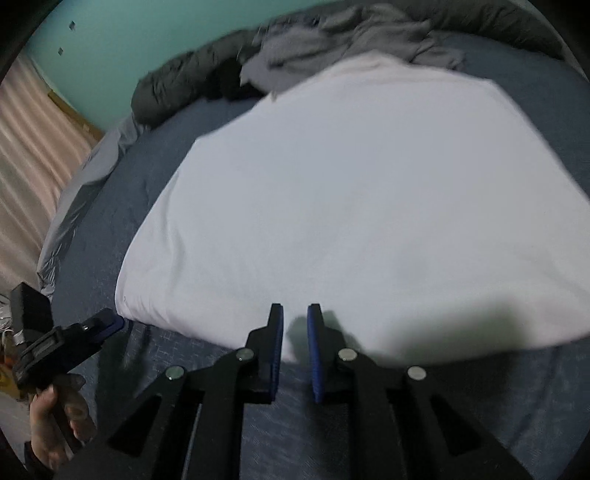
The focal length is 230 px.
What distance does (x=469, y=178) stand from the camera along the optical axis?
0.390ft

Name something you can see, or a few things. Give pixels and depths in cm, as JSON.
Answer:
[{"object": "dark rolled quilt", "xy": [177, 85], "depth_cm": 57.2}]

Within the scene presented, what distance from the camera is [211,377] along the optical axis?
6.6 cm

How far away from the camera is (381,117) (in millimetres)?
175

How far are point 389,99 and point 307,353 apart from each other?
24.3cm

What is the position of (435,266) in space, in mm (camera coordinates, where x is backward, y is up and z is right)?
(-110, -9, 79)

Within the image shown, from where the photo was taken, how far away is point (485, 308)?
3.43 inches

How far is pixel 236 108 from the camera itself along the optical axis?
390 millimetres

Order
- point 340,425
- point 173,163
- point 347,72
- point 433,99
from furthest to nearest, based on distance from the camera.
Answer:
point 173,163 → point 347,72 → point 433,99 → point 340,425

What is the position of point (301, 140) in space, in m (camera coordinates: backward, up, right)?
(-0.205, 0.109, 0.006)

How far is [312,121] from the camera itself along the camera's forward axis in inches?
8.40

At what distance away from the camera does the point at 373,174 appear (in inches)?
6.06

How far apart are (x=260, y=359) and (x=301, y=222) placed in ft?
0.337

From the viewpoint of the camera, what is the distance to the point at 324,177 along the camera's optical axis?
171mm

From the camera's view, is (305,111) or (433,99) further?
(305,111)

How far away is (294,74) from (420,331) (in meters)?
0.403

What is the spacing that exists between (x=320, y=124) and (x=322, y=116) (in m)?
0.016

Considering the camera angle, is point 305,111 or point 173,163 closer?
point 305,111
